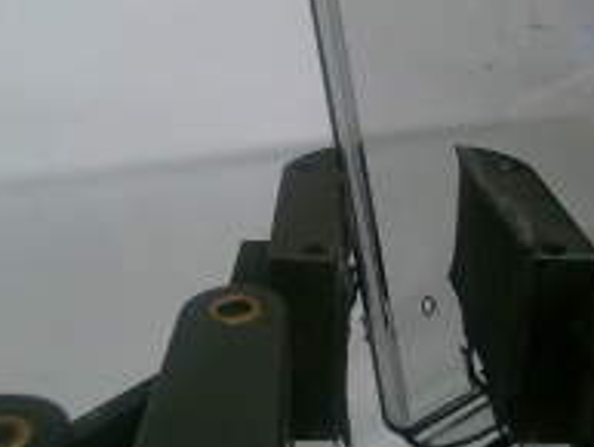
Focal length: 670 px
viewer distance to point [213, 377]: 6cm
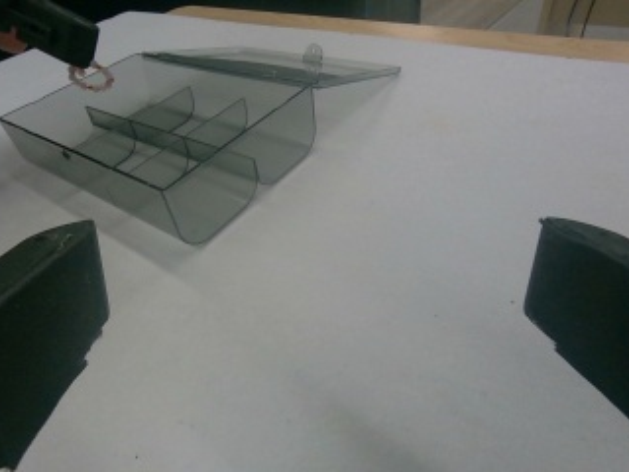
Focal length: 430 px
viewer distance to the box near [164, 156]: 30cm
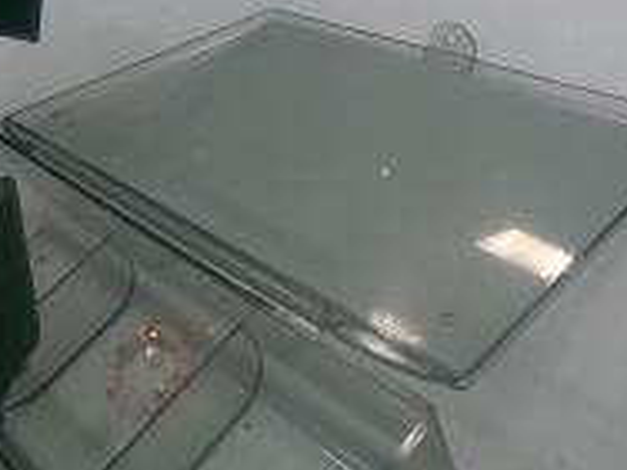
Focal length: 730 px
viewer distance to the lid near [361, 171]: 24cm
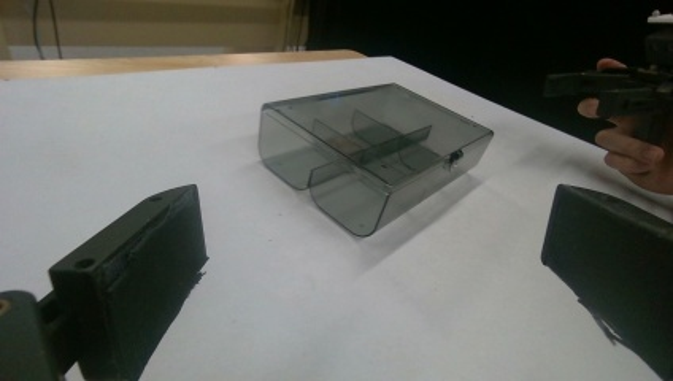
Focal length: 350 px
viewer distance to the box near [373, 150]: 29cm
